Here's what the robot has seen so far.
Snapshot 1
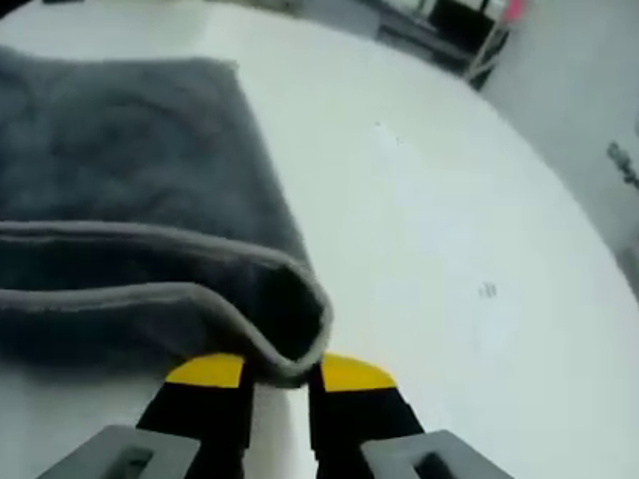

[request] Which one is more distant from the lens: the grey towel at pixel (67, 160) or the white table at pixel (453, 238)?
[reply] white table
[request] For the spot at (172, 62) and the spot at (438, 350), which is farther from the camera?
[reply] spot at (172, 62)
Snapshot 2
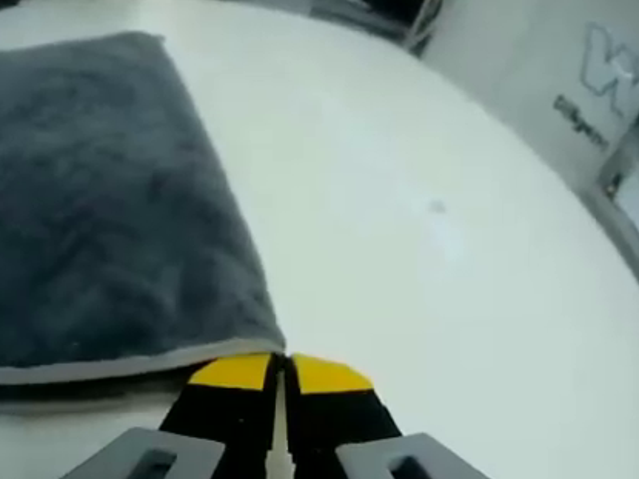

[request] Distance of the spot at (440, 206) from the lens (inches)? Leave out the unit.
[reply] 10.3
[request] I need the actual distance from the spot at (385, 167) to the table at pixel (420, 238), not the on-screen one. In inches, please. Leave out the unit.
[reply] 3.1
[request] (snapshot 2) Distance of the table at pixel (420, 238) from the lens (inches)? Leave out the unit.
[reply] 8.7
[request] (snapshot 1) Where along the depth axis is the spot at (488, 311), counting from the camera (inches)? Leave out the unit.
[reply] 9.2
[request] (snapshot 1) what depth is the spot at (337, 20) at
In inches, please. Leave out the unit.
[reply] 81.1
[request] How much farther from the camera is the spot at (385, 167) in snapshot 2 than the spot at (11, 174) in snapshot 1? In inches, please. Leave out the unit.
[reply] 5.9
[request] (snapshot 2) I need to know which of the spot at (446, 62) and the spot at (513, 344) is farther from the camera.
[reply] spot at (446, 62)
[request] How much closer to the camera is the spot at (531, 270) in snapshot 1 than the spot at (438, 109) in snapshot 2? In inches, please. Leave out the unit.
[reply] 7.1
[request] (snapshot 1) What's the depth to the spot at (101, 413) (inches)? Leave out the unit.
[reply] 4.0
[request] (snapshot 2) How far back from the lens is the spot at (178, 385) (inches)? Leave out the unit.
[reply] 4.0
